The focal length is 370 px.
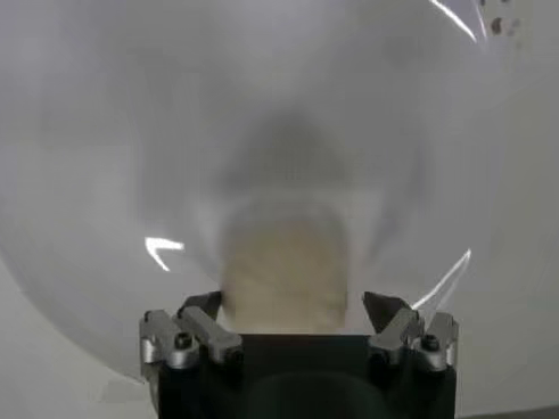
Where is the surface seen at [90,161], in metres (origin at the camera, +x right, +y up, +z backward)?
(-0.115, 0.029, -0.225)

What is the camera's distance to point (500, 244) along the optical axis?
27.1 centimetres

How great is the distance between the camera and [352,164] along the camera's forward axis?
0.248 meters

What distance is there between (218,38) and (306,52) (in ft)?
0.183

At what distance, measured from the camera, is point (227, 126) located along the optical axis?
0.770 feet

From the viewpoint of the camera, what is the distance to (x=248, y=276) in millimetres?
260

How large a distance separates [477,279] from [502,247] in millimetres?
30

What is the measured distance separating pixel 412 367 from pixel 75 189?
208 millimetres

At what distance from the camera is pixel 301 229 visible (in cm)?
24.6

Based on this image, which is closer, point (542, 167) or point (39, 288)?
point (39, 288)

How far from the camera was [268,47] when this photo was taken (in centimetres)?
23.2

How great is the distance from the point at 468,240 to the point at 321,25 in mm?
179

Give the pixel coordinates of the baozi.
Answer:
[284,268]

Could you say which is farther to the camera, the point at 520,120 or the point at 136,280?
the point at 520,120

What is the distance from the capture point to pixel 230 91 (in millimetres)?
233

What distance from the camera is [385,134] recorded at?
0.249 metres

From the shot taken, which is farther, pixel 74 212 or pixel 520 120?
pixel 520 120

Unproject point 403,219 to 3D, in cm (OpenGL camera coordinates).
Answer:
(8.5, -0.7, -25.8)
